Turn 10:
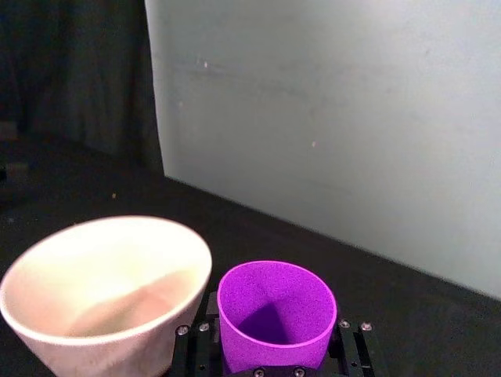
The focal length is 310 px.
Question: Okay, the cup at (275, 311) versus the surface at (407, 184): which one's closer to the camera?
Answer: The cup at (275, 311) is the nearer one.

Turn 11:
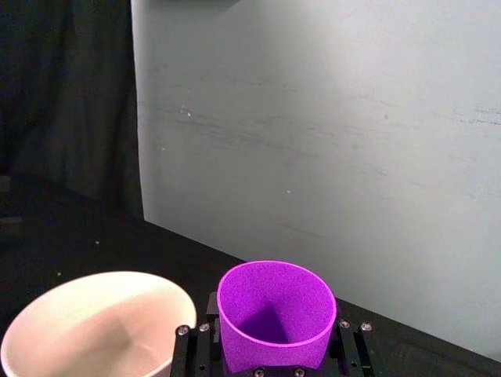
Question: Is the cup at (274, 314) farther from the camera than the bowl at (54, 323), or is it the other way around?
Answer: That would be the bowl.

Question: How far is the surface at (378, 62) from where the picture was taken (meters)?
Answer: It's roughly 0.618 metres from the lens.

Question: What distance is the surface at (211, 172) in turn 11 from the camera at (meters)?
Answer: Close to 0.861 metres.

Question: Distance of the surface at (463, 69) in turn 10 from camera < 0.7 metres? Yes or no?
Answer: yes

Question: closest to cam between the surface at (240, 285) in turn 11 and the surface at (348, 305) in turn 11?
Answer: The surface at (240, 285) in turn 11 is nearer.

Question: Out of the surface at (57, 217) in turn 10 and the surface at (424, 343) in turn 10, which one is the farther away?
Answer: The surface at (57, 217) in turn 10 is farther.

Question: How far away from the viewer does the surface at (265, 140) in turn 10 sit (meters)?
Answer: It's roughly 0.776 metres from the lens.

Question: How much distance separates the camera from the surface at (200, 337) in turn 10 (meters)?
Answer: I'd say 0.131 metres.

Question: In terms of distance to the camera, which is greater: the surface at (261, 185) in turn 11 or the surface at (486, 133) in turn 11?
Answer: The surface at (261, 185) in turn 11 is further.

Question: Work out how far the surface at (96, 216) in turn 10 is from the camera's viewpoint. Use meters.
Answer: The depth is 0.428 metres.

